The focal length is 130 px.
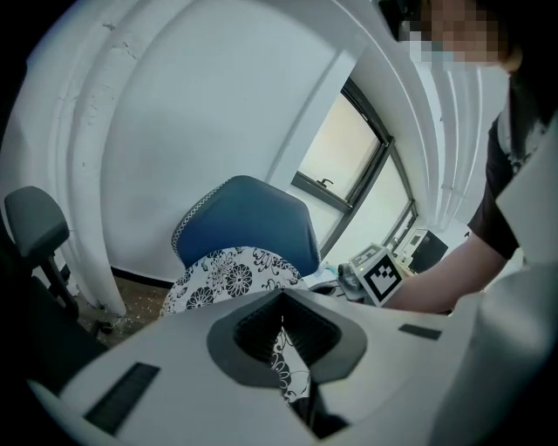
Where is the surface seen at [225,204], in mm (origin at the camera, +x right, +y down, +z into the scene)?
(-136, -45, 313)

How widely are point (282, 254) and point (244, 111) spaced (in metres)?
0.51

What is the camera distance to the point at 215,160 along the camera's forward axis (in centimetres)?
42.6

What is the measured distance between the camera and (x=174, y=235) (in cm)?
25.6

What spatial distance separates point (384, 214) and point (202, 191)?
2012mm

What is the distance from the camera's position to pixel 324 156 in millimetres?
887

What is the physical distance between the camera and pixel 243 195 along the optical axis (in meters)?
0.34

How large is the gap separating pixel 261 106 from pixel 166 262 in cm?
82.6

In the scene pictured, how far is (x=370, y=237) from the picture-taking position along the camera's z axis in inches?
65.17

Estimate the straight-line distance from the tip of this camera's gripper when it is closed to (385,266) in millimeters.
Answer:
158

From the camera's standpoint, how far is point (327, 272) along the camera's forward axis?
151.8 cm

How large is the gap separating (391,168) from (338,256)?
1235mm

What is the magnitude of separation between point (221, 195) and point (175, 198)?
0.28 metres

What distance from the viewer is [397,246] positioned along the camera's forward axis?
2.04 metres

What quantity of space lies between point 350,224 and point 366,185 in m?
0.45

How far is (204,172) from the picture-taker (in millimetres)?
429

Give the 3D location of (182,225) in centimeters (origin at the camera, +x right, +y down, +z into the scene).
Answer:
(-22.1, 0.7, 26.1)

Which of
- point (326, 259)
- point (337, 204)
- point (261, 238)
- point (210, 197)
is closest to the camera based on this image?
point (210, 197)

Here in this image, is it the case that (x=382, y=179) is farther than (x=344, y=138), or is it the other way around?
(x=382, y=179)

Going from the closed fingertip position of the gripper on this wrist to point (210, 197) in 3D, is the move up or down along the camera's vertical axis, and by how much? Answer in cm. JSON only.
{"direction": "up", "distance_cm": 11.6}

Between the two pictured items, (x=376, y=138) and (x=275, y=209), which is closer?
(x=275, y=209)

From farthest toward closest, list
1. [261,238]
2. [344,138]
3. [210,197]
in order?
[344,138] > [261,238] > [210,197]

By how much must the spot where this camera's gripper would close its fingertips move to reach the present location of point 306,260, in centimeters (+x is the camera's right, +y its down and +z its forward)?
(8.2, 7.8, 32.1)

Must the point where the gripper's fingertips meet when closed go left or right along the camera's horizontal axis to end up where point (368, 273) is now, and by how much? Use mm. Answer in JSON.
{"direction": "right", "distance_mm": 123}

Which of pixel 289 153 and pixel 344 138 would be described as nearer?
pixel 289 153

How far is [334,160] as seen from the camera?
3.049 ft

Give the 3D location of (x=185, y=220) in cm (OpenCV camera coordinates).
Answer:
(-21.7, -0.3, 26.4)
